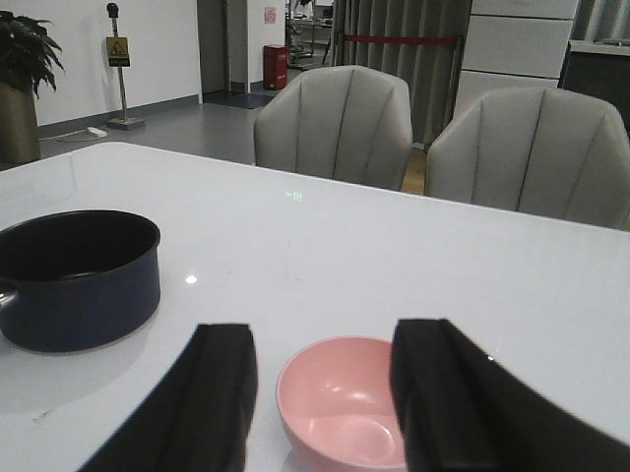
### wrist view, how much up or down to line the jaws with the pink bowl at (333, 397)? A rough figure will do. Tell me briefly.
212 millimetres down relative to the gripper axis.

